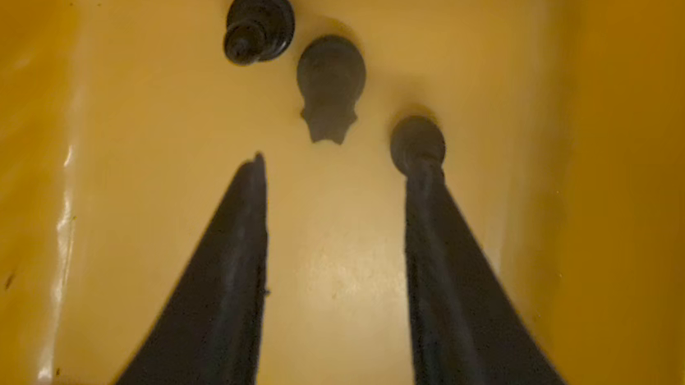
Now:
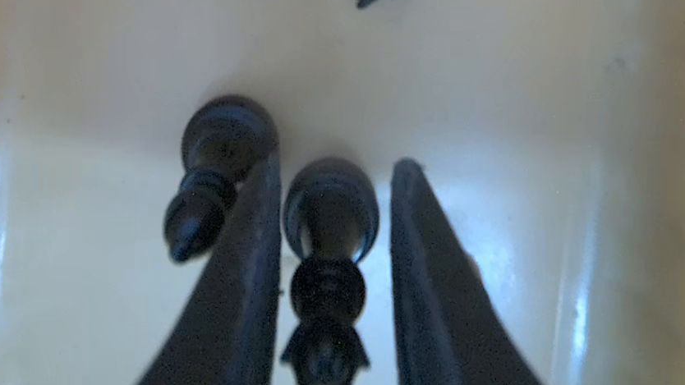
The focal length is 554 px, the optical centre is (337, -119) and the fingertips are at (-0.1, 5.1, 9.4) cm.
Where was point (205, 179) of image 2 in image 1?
[254, 20]
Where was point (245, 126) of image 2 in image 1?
[274, 2]
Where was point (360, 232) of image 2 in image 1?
[352, 75]
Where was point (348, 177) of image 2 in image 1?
[341, 44]
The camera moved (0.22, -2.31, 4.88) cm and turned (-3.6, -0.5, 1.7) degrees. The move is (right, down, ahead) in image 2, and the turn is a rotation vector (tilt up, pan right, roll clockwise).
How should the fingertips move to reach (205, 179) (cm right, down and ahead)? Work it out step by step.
Same point in image 1: (254, 20)
Lens distortion: small
With the camera's turn undone = (254, 20) rotated by (3.6, 0.5, -1.7) degrees = (264, -14)
Parallax in y = -14 − 179 = -193 px
Pixels from centre = -14 − (-119) = 105 px
Depth = (focal length × move down − pixels from centre × move ahead) / parallax = (554 × (-2.31) − 105 × 4.88) / (-193) = (-1279.74 − 512.4) / (-193) = -1792.14 / (-193) = 9.3 cm
Right of the camera ≈ -2.2 cm
Down from the camera ≈ 4.7 cm
Offset = (right, down, depth) − fingertips = (-2.2, 4.7, 9.3) − (-0.1, 5.1, 9.4) = (-2.1, -0.4, -0.1) cm
Between the fingers? maybe
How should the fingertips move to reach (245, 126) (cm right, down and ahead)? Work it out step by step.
Same point in image 1: (274, 2)
Lens distortion: small
With the camera's turn undone = (274, 2) rotated by (3.6, 0.5, -1.7) degrees = (283, -32)
Parallax in y = -32 − 126 = -158 px
Pixels from centre = -32 − (-119) = 87 px
Depth = (focal length × move down − pixels from centre × move ahead) / parallax = (554 × (-2.31) − 87 × 4.88) / (-158) = (-1279.74 − 424.56) / (-158) = -1704.3 / (-158) = 10.8 cm
Right of the camera ≈ -1.8 cm
Down from the camera ≈ 4.5 cm
Offset = (right, down, depth) − fingertips = (-1.8, 4.5, 10.8) − (-0.1, 5.1, 9.4) = (-1.7, -0.6, 1.4) cm
Between the fingers? no
